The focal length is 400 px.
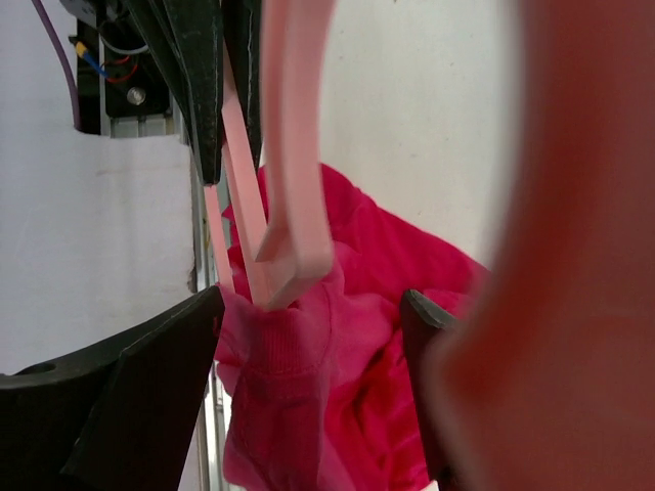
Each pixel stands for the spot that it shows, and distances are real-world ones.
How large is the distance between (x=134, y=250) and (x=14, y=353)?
15.4 cm

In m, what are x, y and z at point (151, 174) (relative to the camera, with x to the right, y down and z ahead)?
(-0.189, -0.083, 0.429)

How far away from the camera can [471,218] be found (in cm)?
44.0

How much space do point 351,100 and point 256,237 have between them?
1.252 ft

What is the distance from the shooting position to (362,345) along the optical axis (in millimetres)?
343

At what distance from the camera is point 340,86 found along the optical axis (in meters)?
0.457

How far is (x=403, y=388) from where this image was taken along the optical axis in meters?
0.347

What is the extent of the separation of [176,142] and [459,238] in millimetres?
326

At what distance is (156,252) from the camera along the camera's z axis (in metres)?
0.417

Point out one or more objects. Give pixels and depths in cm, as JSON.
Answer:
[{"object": "ribbed collar", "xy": [297, 338], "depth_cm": 11.4}]

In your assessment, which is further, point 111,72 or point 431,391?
point 111,72

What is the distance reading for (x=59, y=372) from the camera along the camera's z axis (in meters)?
0.069

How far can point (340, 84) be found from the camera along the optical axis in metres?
0.457

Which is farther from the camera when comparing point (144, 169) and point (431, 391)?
point (144, 169)

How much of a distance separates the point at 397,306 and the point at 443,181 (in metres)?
0.153

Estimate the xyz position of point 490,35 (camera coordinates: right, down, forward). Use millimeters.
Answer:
(195, -260, 476)

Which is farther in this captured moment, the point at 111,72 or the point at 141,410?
the point at 111,72

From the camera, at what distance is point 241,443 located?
0.115 m
